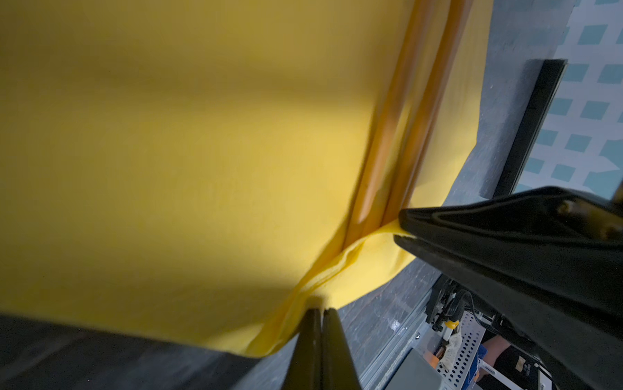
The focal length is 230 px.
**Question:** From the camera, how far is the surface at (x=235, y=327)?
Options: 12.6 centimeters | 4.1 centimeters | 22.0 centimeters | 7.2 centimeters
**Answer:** 7.2 centimeters

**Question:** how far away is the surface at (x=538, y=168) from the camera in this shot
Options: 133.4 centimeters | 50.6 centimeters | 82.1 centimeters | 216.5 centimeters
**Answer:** 50.6 centimeters

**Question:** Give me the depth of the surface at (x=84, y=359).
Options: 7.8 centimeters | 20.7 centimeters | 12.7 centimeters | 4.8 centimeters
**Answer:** 4.8 centimeters

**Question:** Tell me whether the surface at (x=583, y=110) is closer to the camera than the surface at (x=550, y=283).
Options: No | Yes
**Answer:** No

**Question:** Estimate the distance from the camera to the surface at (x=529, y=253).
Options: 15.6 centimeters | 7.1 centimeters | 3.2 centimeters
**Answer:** 7.1 centimeters

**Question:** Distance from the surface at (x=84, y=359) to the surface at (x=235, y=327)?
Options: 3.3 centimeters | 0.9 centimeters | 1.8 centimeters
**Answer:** 3.3 centimeters

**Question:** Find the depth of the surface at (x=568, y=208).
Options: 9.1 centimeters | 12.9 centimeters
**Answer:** 9.1 centimeters

